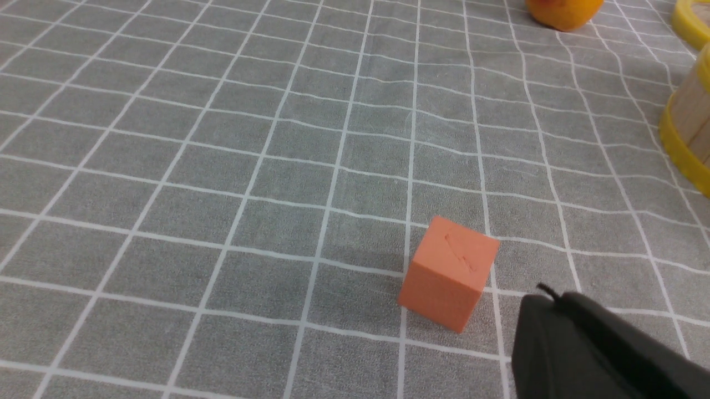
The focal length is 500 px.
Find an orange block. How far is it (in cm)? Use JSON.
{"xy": [455, 255], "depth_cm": 22.4}
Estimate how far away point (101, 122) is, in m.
0.305
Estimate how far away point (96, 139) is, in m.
0.293
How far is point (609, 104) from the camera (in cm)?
43.7
